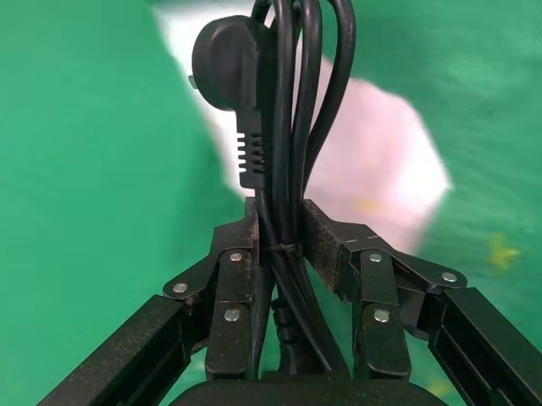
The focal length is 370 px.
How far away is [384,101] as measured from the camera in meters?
0.179

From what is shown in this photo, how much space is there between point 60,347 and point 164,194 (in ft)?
0.442

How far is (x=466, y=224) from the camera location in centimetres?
17.7

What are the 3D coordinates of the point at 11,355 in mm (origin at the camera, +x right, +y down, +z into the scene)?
(-186, 109, 254)

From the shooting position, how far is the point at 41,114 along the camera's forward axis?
229 millimetres

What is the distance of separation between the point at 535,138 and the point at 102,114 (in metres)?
0.224

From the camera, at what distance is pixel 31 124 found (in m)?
0.233

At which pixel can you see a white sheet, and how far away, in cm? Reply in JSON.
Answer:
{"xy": [383, 161], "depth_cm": 18.2}

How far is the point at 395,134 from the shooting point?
0.180 metres

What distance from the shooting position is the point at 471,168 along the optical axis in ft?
0.570

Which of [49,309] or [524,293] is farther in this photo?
[49,309]

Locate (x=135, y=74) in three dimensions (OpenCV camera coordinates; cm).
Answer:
(-7.7, -7.3, 20.6)

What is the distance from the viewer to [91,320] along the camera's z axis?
0.764 ft

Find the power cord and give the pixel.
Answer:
(293, 101)

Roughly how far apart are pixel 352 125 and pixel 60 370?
0.247 m

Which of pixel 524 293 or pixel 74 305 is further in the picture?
pixel 74 305

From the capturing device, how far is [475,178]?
0.570 ft

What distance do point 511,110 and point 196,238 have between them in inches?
6.58
